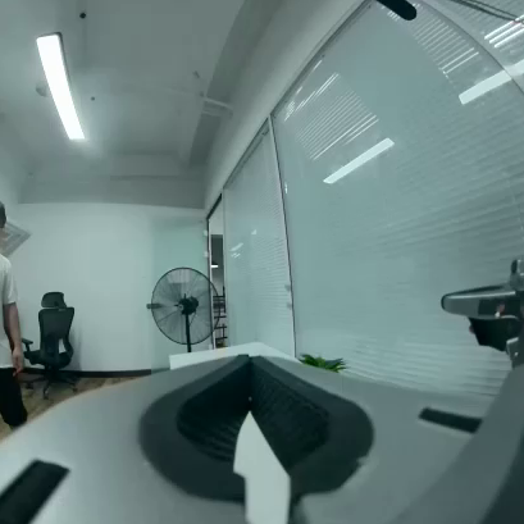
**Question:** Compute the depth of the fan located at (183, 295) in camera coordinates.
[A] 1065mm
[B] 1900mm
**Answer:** [B]

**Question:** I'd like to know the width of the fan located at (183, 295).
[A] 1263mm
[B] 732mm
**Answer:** [B]

